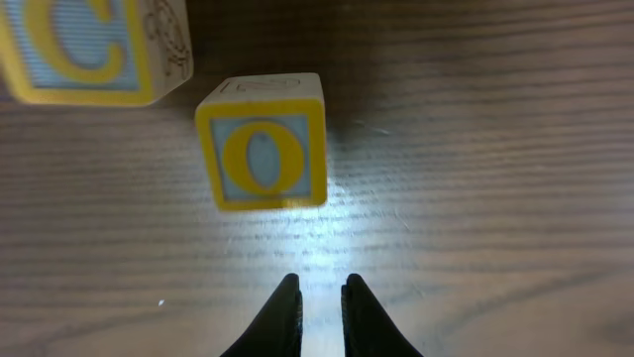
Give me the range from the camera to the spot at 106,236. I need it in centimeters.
12.3
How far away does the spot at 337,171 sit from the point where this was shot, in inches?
4.5
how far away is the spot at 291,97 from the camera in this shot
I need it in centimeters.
7.2
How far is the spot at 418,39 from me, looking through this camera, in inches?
3.8
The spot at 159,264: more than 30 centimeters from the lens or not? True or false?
False.
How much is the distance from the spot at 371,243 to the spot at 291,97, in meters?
0.078
